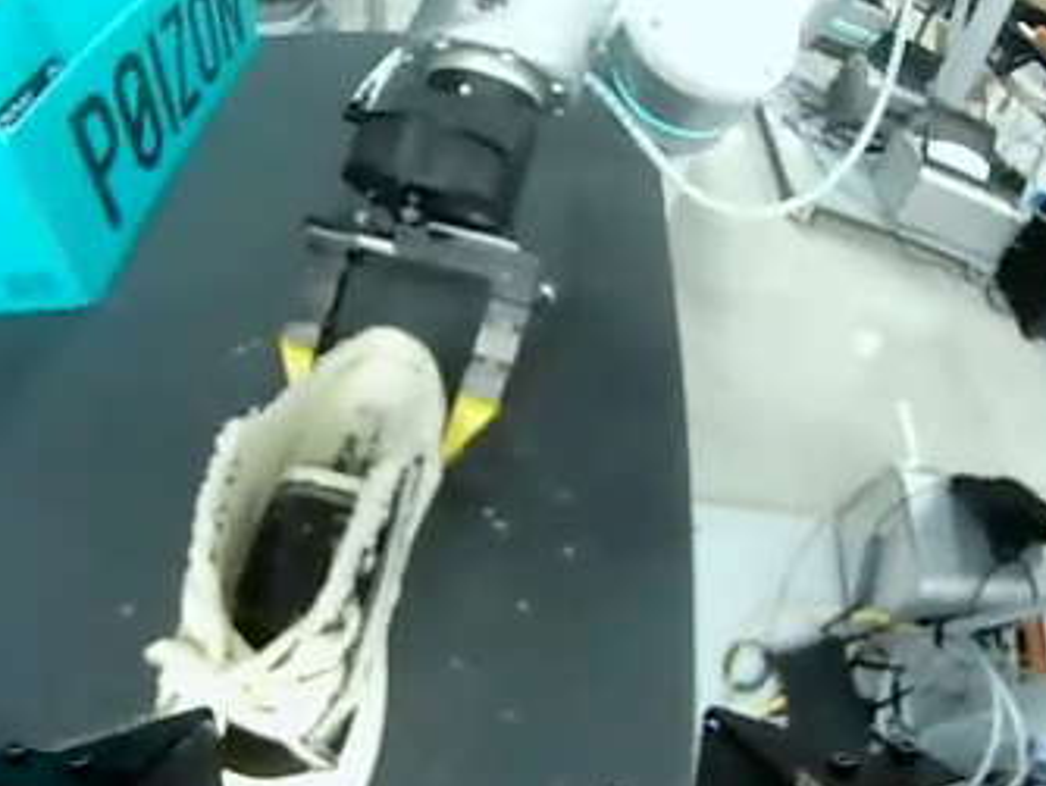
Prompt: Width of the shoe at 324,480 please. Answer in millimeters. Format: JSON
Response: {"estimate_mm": 81}

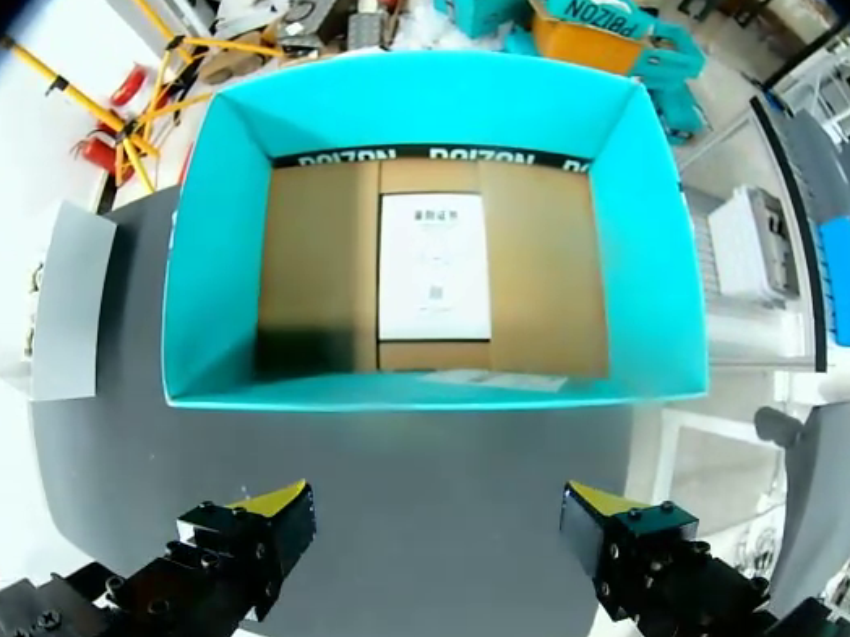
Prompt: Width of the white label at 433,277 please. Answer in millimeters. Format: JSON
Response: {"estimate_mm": 113}

